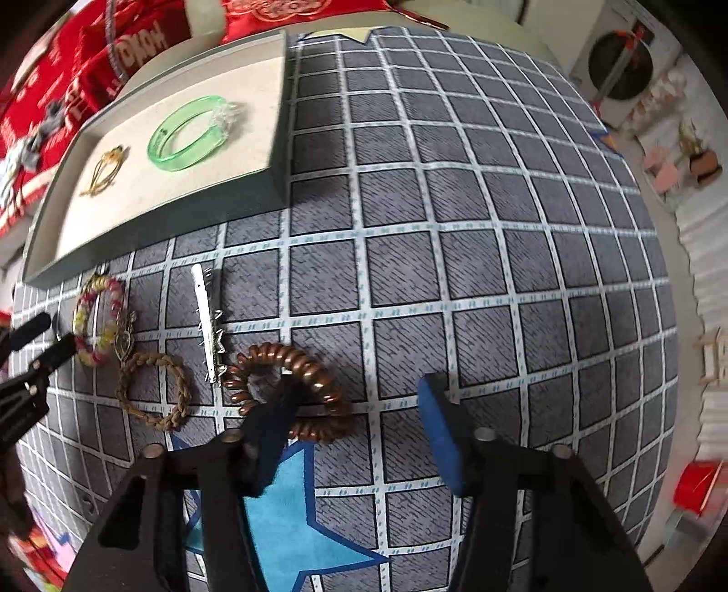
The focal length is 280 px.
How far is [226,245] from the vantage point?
0.138m

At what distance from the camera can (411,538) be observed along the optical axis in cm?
10.5

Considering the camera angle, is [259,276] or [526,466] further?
[259,276]

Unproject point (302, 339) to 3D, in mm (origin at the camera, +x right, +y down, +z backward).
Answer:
(-25, 13, -127)

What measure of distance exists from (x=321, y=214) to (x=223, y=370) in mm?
93

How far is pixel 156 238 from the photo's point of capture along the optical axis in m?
0.137

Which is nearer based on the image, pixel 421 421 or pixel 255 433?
pixel 255 433

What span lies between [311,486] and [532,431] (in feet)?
0.370

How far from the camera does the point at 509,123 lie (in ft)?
0.498

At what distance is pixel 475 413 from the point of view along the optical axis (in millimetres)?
117

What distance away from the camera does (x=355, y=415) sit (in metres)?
0.120

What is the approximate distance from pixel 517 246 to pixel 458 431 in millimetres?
106

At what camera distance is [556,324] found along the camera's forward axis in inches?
4.84

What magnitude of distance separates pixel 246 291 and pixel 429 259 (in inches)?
3.62

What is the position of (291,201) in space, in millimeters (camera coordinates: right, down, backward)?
(-36, -60, -142)

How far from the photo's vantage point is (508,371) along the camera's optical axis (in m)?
0.120

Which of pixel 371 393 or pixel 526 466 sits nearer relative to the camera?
pixel 526 466
